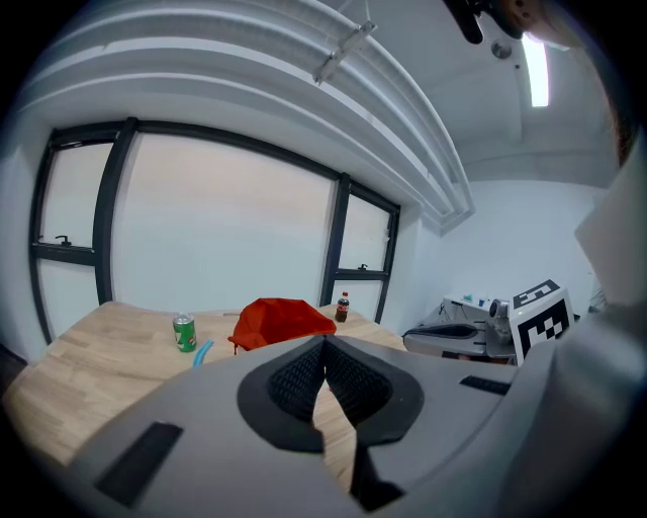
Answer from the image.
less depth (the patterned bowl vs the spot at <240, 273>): Not found
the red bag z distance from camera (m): 0.34
